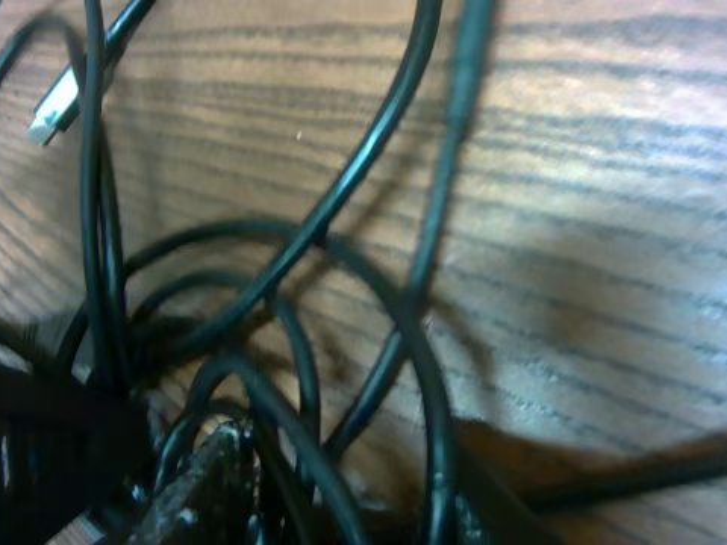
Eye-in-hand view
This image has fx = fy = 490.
1. Estimate depth: the spot at (294, 206). Give it in m.
0.124 m
2. Please compute the straight-line distance between the spot at (341, 459) and the spot at (418, 421). Give it in m.
0.020 m
3. How far from the camera would you say the spot at (114, 477) is, in m?
0.115 m
4. Work out how far the spot at (70, 209) is from the spot at (377, 255). Give it in m.
0.114 m
